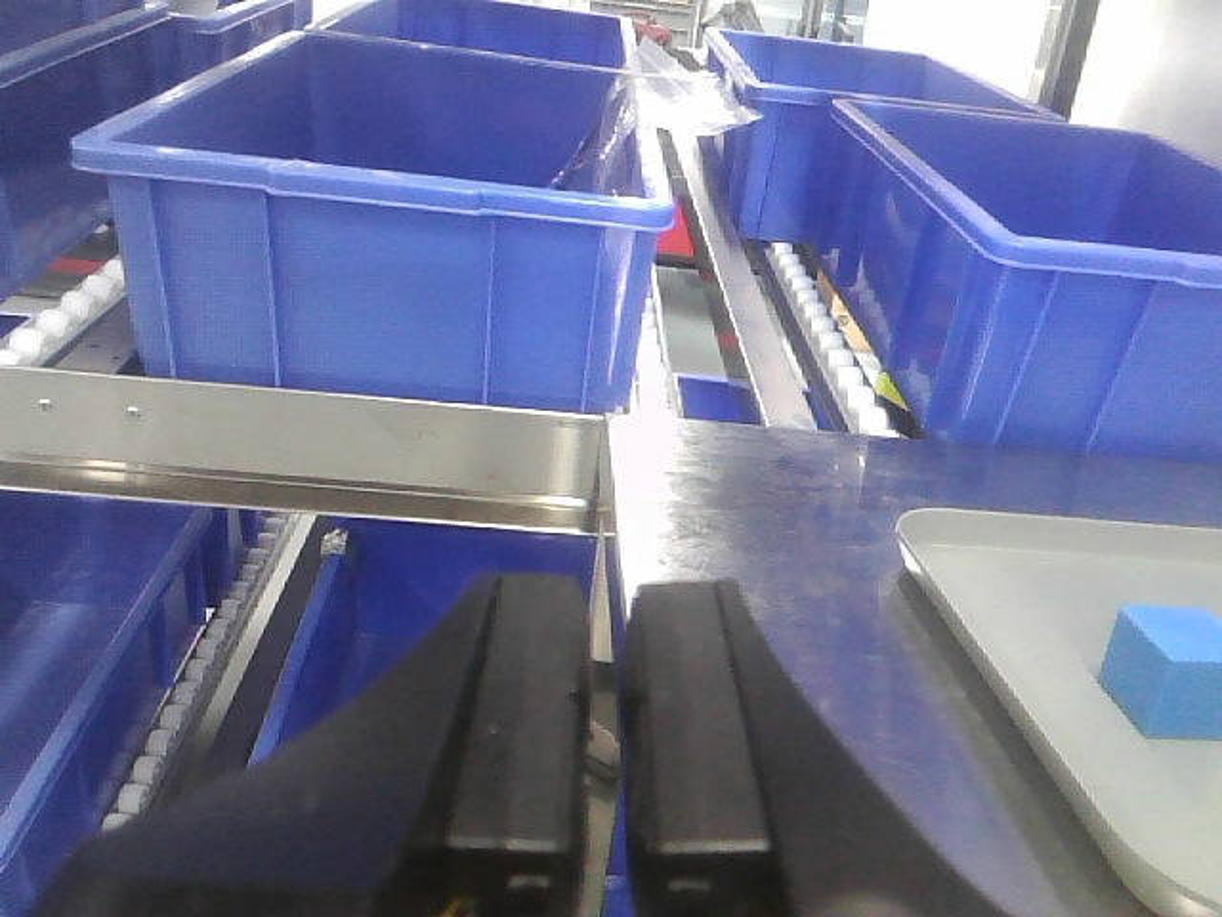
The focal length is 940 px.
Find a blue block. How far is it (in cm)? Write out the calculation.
Position in the image: (1165, 669)
Endpoints: (1160, 606), (1160, 738)
Span in the image = 738 − 606 = 132 px
Physical span ≈ 4.8 cm
Depth = focal length × physical span ÷ span in the image = 940 × 4.8 ÷ 132 = 34.2 cm
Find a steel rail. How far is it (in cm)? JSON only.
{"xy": [308, 449], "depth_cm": 63.8}
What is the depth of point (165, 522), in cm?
119.6
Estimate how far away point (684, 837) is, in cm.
7.2
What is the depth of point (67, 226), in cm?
83.1
